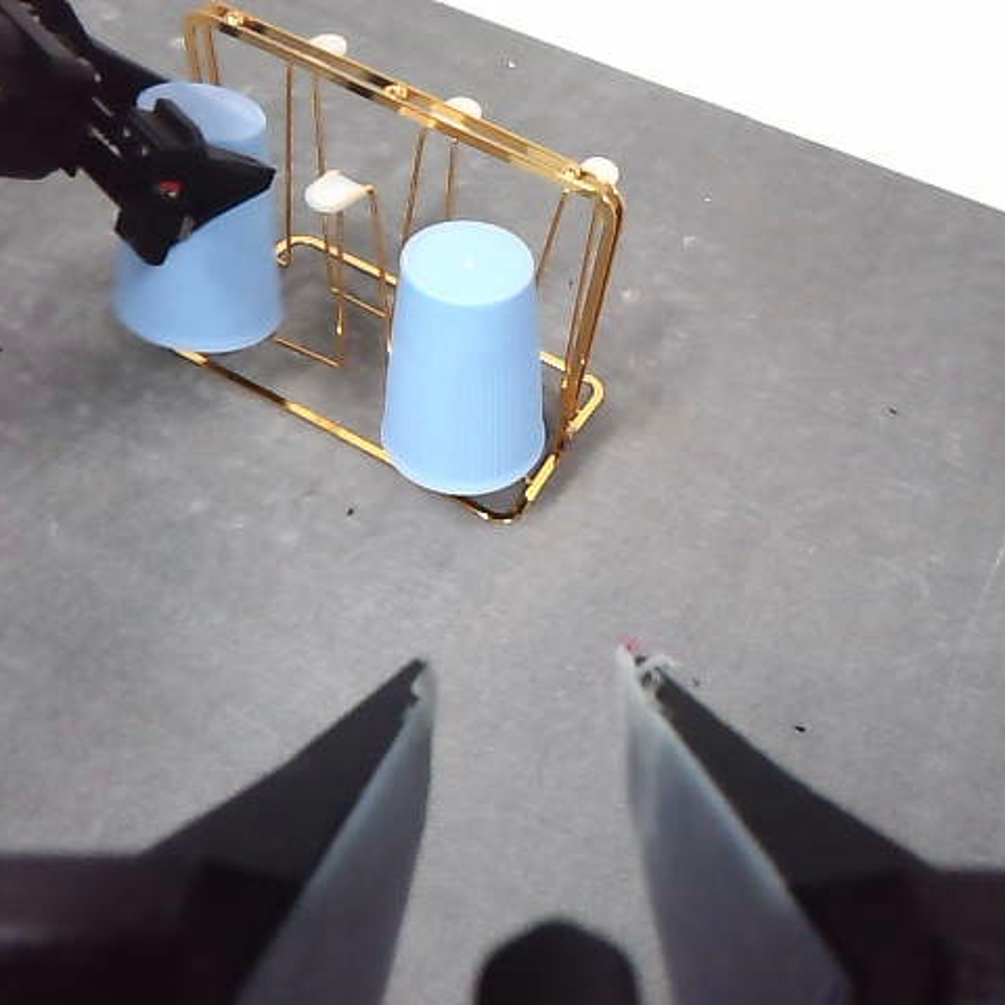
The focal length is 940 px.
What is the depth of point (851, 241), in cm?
69.6
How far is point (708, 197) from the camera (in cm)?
70.2
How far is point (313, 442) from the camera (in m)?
0.507
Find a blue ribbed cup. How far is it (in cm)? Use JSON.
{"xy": [465, 430], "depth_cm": 42.2}
